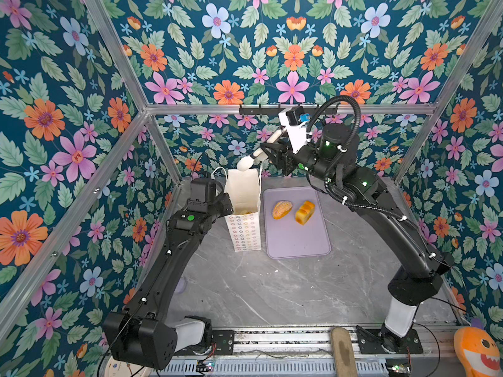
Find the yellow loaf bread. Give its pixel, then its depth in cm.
(303, 215), 100.1 cm
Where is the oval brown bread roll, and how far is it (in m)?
(281, 209), 1.038 m
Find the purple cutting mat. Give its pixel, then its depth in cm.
(284, 237), 99.8 cm
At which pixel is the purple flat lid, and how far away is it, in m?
(182, 285), 0.857 m
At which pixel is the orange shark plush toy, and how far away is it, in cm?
(478, 352), 65.8 cm
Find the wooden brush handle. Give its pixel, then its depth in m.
(345, 361), 0.691 m
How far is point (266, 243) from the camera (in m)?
0.978
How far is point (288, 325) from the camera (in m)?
0.804
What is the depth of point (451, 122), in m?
0.896
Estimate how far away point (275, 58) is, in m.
0.810
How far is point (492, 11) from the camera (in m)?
0.692
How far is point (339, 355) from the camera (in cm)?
70.6
